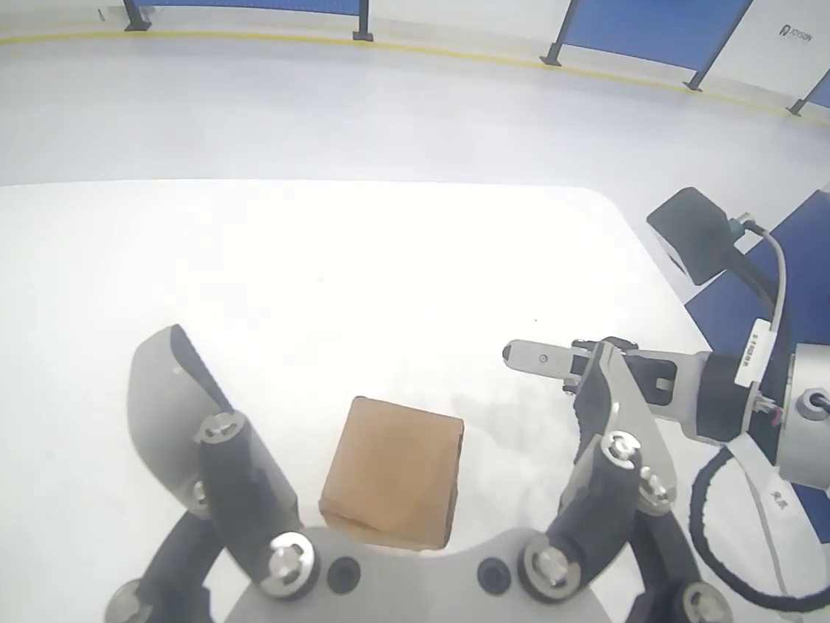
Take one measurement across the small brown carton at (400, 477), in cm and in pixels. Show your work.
Physical span ~ 8.2 cm
Opposite edges: (332, 462), (457, 490)
Span in the image = sqrt((457 - 332)**2 + (490 - 462)**2) = 128 px
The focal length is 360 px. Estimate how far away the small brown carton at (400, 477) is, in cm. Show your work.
Depth = focal length * physical span / span in the image = 360 * 8.2 / 128 = 23.1 cm
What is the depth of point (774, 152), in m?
2.545
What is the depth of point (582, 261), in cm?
49.4
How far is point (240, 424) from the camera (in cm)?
7.5
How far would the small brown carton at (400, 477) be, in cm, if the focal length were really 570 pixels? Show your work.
Depth = focal length * physical span / span in the image = 570 * 8.2 / 128 = 36.5 cm
